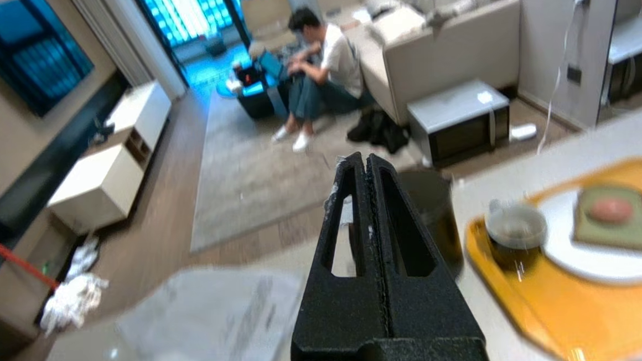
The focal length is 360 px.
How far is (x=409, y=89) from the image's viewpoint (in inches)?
82.57

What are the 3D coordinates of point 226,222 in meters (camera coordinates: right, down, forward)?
(-0.626, 0.275, 2.357)

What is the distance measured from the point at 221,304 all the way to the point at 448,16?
1.892m

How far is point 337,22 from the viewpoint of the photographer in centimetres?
341.3

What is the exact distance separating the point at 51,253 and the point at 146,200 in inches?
28.40

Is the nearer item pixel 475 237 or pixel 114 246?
pixel 475 237

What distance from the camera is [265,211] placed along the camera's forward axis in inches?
91.14

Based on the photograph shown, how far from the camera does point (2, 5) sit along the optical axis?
266.9 centimetres

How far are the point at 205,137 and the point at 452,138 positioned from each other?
2.362 meters

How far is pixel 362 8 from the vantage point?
11.607 ft

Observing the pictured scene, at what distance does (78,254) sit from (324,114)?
211.7cm

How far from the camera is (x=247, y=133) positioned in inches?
126.25

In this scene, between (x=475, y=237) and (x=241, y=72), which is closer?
(x=475, y=237)

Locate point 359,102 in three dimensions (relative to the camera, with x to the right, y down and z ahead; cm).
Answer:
(30.4, -62.8, 282.5)

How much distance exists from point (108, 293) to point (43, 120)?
1.488m

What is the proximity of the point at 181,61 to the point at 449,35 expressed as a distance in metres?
4.367

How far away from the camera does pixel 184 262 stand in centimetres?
218.0

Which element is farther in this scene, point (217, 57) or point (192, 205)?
point (217, 57)

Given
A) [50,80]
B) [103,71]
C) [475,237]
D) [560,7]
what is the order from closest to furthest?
[475,237] → [560,7] → [50,80] → [103,71]

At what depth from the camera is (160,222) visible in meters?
2.603

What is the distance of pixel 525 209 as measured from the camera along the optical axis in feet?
1.829

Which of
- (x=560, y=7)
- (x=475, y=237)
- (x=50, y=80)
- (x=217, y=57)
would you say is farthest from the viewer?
(x=217, y=57)

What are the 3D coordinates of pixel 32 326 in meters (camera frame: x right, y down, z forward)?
(-1.661, 0.844, 2.074)
